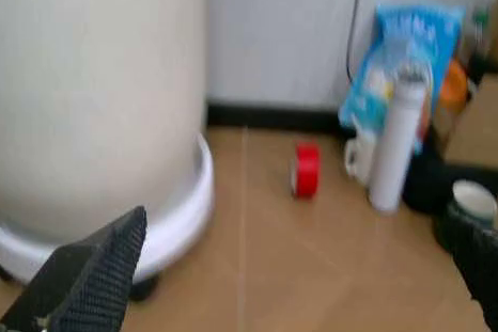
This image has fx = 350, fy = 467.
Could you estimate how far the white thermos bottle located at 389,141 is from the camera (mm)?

716

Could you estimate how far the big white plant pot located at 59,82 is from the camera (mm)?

377

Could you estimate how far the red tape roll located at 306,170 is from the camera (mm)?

738

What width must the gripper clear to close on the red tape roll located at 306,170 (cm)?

5.8

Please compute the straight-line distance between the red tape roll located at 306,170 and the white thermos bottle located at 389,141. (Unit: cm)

17.6

